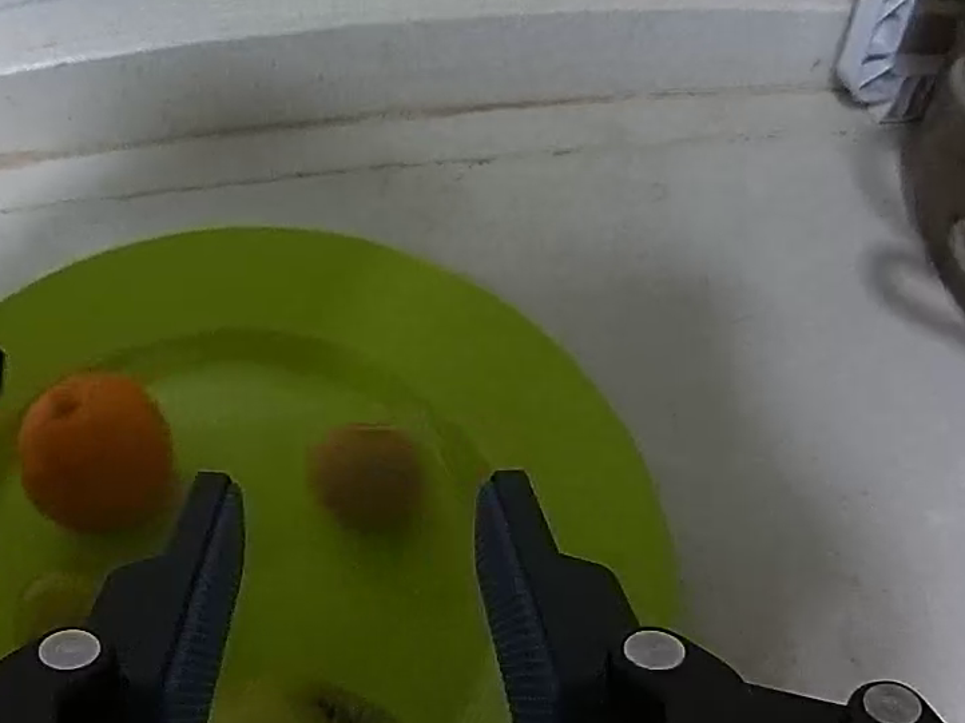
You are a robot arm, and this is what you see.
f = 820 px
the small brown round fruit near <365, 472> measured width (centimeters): 3
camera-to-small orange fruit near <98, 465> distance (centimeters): 18
